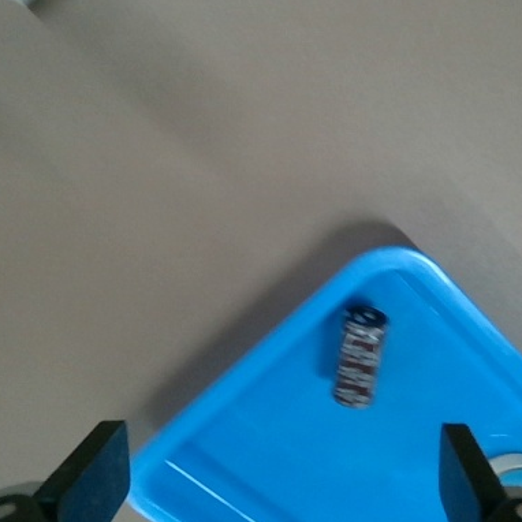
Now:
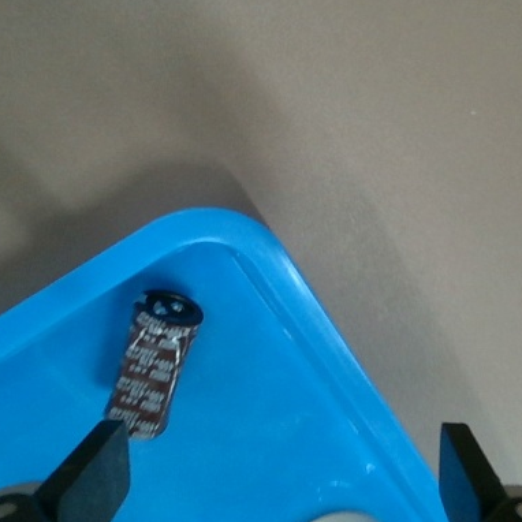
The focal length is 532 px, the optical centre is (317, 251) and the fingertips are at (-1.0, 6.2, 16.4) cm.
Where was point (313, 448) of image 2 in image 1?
[478, 406]
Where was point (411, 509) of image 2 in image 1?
out of view
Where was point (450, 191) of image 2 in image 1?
out of view
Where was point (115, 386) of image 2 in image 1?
[337, 373]
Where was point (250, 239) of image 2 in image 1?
[411, 262]
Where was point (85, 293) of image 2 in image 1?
[309, 318]
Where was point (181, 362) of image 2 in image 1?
[379, 352]
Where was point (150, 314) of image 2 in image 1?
[354, 322]
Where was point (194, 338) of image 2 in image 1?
[385, 334]
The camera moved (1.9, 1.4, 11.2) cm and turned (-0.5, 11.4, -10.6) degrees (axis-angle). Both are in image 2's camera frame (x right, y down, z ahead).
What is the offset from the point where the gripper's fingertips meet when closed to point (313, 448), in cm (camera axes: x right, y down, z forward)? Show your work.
Same point in image 1: (478, 406)
Lens distortion: small
Corrected for the turn = (478, 406) rotated by (0.5, -11.4, 10.6) degrees = (339, 412)
Disparity in y = 412 - 448 = -36 px
Pixels from centre = 412 - 251 = 161 px
Depth = (focal length × move down - pixels from centre × move ahead) / disparity = (532 × 1.4 - 161 × 11.2) / (-36) = (744.8 - 1803.2) / (-36) = -1058.4 / (-36) = 29.4 cm
Right of the camera = (x - centre x) × depth / focal length = (313 - 317) × 29.4 / 532 = -0.2 cm
Down from the camera = (y - centre y) × depth / focal length = (448 - 251) × 29.4 / 532 = 10.9 cm
From the fingertips = (right, down, depth) - fingertips = (-0.2, 10.9, 29.4) - (-1.0, 6.2, 16.4) = (0.8, 4.7, 13.0) cm
Between the fingers? no
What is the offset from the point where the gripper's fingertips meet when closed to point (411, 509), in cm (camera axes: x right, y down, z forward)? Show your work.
Same point in image 1: out of view, so can't triangulate
Depth ≈ 32.6 cm
Right of the camera ≈ 5.9 cm
Down from the camera ≈ 15.9 cm
From the fingertips = (right, down, depth) - fingertips = (5.9, 15.9, 32.6) - (-1.0, 6.2, 16.4) = (6.9, 9.7, 16.2) cm
Between the fingers? no
